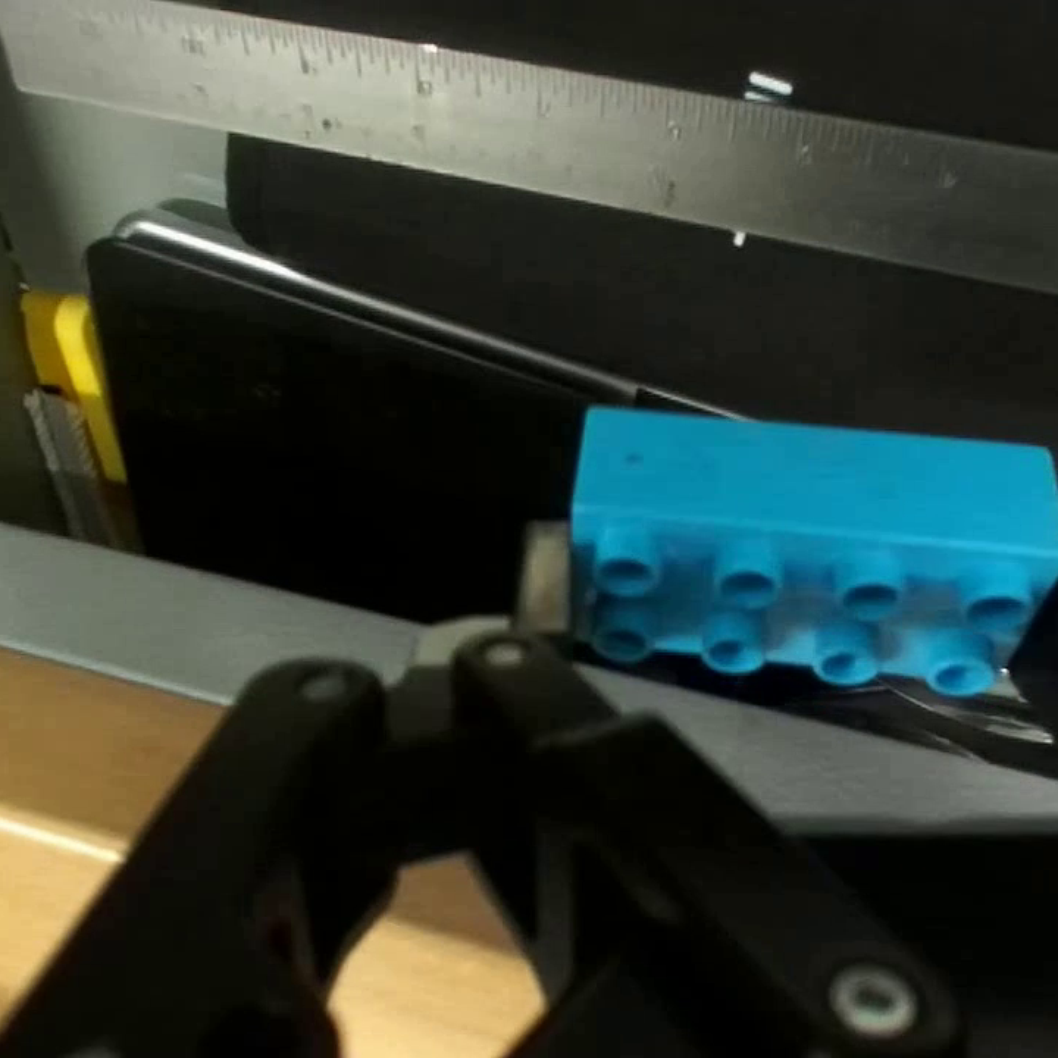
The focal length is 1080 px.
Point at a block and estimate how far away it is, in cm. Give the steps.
Position in the image: (841, 553)
Edges: (808, 668), (829, 428)
Size in pixels = sqrt((829 - 808)^2 + (668 - 428)^2) = 241 px
Physical size ≈ 3.4 cm
Distance from the camera = focal length * physical size / size in pixels = 1080 * 3.4 / 241 = 15.2 cm
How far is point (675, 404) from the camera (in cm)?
25.5
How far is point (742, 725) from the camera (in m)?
0.236
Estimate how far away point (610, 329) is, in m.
0.246
